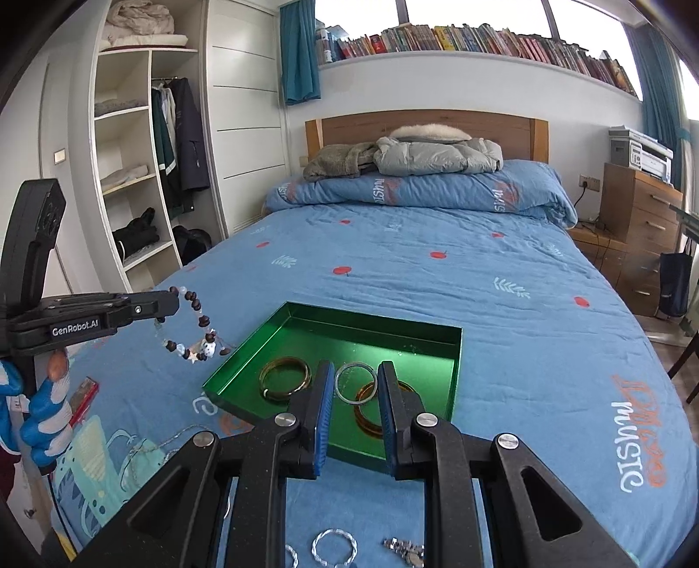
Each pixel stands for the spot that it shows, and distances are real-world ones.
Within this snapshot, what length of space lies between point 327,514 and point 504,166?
55.51 inches

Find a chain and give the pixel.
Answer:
[175, 437]

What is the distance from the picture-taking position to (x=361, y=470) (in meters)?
0.231

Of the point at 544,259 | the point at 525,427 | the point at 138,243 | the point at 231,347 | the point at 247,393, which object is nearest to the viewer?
the point at 525,427

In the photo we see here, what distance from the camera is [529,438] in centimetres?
23.0

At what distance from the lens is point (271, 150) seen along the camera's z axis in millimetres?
1614

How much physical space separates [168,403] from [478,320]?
1.713 ft

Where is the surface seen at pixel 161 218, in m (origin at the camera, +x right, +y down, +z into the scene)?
(-1.008, -0.414, 1.083)

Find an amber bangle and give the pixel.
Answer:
(366,415)

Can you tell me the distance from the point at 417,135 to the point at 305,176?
23.48 inches

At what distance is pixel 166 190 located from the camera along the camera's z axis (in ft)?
3.456

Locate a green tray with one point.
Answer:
(455, 363)

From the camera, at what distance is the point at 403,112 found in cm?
132.7

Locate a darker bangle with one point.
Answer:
(285, 378)

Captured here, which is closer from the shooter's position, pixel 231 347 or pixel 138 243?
pixel 231 347

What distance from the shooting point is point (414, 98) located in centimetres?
128.4

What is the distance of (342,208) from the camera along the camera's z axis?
1.204 metres

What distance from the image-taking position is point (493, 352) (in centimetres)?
35.9

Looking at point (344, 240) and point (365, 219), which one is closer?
point (344, 240)

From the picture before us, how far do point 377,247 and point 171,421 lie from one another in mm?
640

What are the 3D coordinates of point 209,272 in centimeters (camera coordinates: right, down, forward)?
(-43.9, -7.7, 71.9)

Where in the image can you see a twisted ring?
[334, 544]

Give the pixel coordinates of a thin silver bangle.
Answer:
[355,385]
